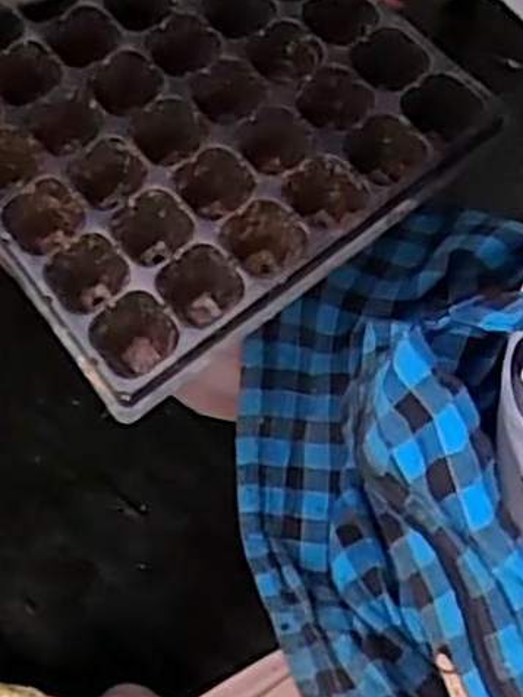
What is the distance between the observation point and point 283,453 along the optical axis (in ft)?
1.932

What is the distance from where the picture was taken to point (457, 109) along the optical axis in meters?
0.518

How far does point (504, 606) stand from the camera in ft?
1.199

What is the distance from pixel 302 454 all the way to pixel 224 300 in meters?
0.139

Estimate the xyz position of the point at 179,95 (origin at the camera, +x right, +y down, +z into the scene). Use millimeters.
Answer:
(-47, -146, 506)

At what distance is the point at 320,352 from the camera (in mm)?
569

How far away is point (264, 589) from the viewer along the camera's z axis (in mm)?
535

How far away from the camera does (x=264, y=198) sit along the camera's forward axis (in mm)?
483

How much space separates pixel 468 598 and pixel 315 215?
9.09 inches

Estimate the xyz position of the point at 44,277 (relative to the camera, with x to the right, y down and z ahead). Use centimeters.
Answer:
(-11.4, -3.8, 46.8)

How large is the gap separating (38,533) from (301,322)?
1.422 feet

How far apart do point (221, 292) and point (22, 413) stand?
1.552 ft

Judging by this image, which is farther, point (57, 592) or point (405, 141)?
point (57, 592)

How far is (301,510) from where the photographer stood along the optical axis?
58.3 cm

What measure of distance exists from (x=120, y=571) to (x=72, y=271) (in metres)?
0.467

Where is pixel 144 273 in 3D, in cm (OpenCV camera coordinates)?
(-6.2, -4.0, 47.0)

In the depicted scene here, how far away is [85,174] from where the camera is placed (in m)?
0.504

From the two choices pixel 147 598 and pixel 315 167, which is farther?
pixel 147 598

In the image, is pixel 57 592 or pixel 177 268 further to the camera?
pixel 57 592

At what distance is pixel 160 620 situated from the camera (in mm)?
861

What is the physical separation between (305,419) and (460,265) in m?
0.136
